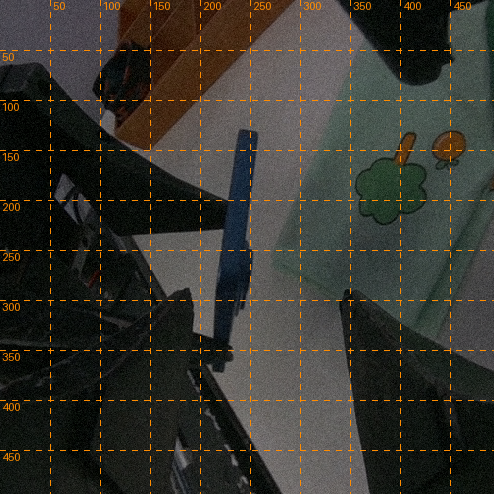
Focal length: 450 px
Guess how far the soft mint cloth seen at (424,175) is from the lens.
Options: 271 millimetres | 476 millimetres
271 millimetres
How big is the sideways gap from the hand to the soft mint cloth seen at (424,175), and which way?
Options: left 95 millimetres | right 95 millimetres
right 95 millimetres
